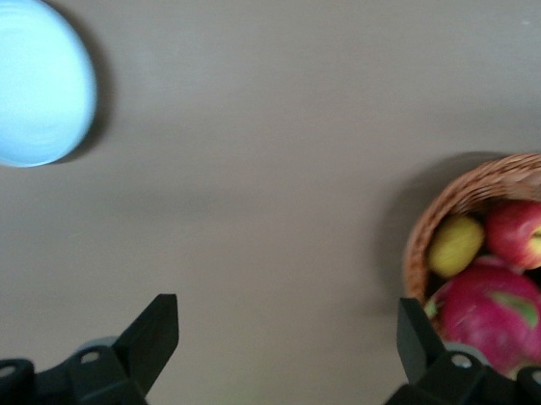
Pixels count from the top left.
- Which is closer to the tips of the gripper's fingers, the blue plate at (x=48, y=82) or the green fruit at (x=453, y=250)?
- the green fruit
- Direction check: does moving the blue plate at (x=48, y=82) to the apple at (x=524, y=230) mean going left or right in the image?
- right
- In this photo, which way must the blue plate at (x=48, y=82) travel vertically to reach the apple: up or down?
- down
